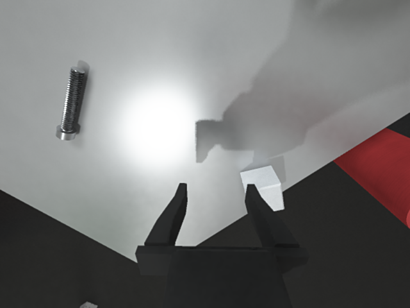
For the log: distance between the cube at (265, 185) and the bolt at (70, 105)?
about 188 mm

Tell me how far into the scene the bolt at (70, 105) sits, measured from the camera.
about 162 mm

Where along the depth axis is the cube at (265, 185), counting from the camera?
about 178 mm

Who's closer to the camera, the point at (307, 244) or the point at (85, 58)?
the point at (85, 58)

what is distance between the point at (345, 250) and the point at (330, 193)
about 624 mm

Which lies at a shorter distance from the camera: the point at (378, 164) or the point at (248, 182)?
the point at (248, 182)

